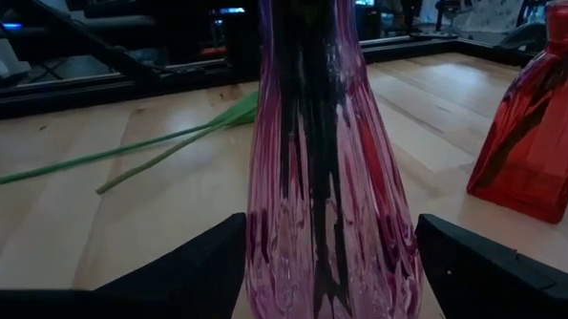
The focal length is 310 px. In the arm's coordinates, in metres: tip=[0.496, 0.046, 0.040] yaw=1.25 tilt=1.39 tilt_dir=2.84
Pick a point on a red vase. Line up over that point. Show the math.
Red vase: at (541, 124)
Going straight down, the gripper lands at: (336, 226)
Offset right in the picture ~ 0.115 m
Offset up in the picture ~ 0.070 m
Picture right, in the arm's axes = (cos(yaw), sin(yaw)) = (cos(1.25), sin(1.25)) = (0.315, 0.949)
Picture up, in the arm's axes = (-sin(yaw), cos(yaw)) = (-0.949, 0.315)
Move = offset right * picture right + offset up * picture up = 0.115 * (0.315, 0.949) + 0.070 * (-0.949, 0.315) = (-0.030, 0.131) m
Target = tip + move = (0.496, 0.046) + (-0.030, 0.131) = (0.466, 0.177) m
Distance to move = sqrt((-0.030)**2 + 0.131**2) = 0.134 m
Lined up to begin with (within 0.02 m)? 0.134 >= 0.02, so no
